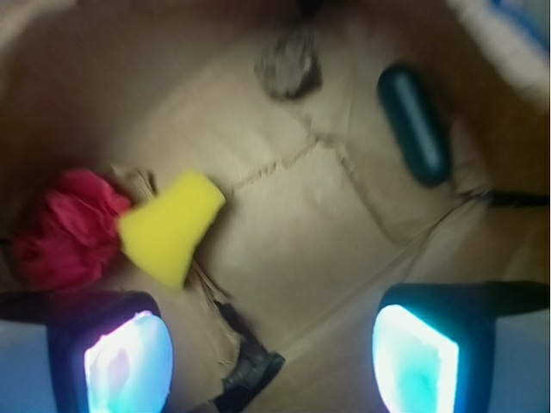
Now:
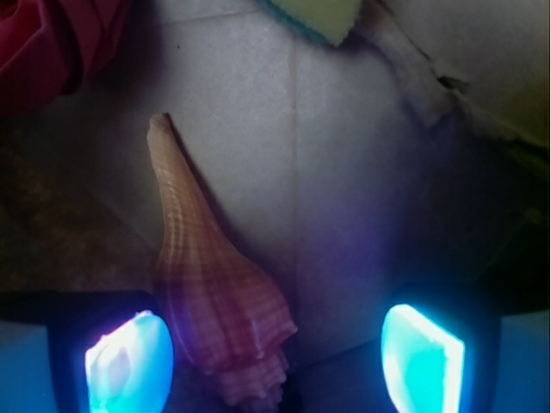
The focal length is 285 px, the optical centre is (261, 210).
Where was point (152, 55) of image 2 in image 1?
[122, 268]
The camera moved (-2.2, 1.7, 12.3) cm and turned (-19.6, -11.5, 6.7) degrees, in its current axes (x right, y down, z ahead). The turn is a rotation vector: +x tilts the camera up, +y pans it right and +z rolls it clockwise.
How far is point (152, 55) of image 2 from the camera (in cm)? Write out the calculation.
Same point in image 1: (122, 268)
Lens distortion: too large to triangulate
Estimated depth ≈ 6.5 cm
